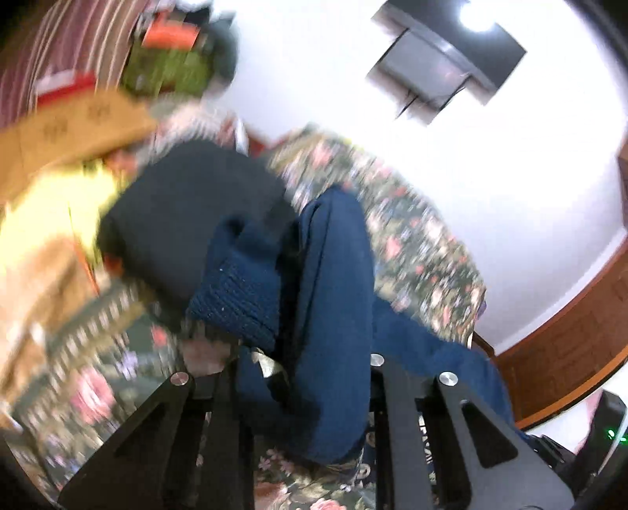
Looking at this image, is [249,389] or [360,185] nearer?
[249,389]

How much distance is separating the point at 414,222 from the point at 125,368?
0.61 m

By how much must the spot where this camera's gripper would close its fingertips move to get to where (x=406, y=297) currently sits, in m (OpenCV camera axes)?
(0.203, 0.062, 0.365)

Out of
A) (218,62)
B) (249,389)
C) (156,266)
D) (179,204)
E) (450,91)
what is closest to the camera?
(249,389)

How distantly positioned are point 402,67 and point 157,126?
1.04 m

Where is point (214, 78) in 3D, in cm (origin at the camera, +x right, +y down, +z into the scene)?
(-61.7, -109.0, 110.6)

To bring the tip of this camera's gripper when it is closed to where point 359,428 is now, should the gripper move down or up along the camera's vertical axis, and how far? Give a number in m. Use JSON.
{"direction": "down", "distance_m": 0.018}

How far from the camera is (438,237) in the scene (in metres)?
0.55

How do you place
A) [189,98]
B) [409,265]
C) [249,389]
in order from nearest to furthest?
[249,389]
[409,265]
[189,98]

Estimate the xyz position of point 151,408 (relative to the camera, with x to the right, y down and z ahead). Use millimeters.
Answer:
(-50, 48, 50)

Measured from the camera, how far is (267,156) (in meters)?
0.41

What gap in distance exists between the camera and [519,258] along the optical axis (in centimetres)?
118.9

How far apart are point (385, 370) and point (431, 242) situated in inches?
21.15

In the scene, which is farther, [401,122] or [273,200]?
[401,122]

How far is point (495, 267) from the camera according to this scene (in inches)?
50.81

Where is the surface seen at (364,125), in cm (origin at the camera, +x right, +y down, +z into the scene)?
(25.8, -66.7, 110.5)

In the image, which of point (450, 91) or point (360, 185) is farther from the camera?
point (450, 91)

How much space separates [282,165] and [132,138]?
371 millimetres

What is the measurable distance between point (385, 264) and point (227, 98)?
4.492 ft

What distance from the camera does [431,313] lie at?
526 mm

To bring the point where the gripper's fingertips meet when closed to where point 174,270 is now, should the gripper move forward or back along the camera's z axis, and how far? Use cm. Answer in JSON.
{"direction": "forward", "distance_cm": 4.8}

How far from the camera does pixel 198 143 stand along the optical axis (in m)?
0.29

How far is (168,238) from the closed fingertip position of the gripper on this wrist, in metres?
0.16

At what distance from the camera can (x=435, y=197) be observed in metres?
1.20

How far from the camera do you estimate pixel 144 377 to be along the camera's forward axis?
17.3cm

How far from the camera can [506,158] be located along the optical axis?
3.037 ft

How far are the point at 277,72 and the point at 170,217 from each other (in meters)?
1.26
